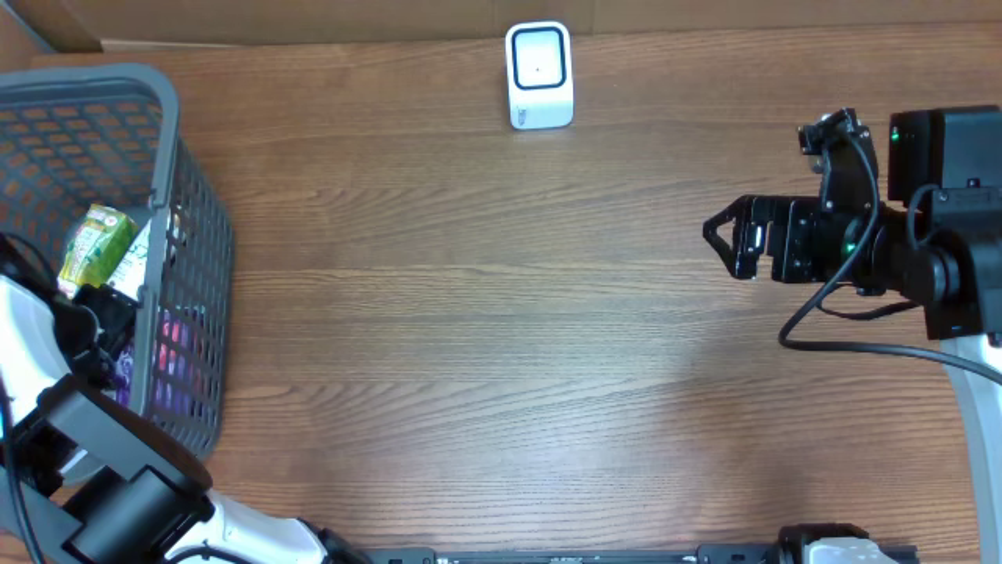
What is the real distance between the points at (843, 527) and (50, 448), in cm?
68.0
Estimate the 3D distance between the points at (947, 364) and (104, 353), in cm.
75.3
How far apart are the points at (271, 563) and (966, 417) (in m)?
0.53
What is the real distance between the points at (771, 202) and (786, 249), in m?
0.04
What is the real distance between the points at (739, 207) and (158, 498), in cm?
46.7
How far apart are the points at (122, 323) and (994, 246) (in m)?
0.77
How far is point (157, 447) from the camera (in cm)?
47.4
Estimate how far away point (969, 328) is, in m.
0.40
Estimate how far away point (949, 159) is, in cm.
43.8
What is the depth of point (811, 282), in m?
0.56
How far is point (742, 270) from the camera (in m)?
0.57
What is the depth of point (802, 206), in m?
0.55
